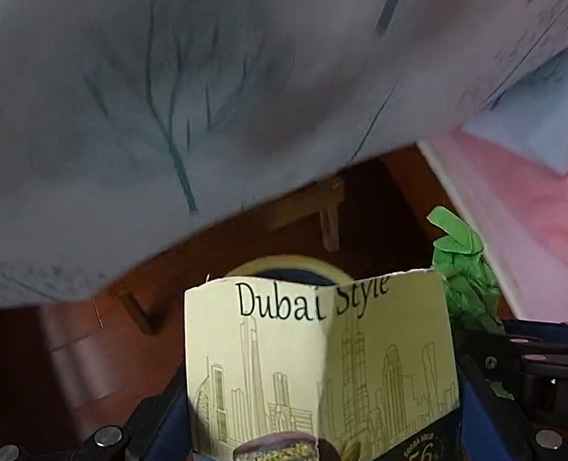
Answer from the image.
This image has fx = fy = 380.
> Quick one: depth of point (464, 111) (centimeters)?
24.9 cm
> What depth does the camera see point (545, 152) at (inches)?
11.5 in
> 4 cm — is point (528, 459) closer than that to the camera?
no
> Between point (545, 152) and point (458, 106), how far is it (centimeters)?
13.7 cm
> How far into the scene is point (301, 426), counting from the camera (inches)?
2.8 in
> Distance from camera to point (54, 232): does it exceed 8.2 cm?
yes
